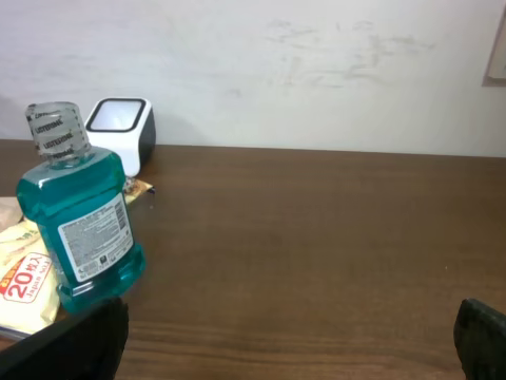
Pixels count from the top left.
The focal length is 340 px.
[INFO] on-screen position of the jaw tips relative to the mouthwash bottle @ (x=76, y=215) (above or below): below
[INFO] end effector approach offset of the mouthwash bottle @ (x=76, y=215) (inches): 5.9
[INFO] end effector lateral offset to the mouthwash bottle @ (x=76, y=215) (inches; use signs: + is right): -6.3
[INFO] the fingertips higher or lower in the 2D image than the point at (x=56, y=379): higher
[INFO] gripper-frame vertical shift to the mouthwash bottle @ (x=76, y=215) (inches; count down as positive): 2.1
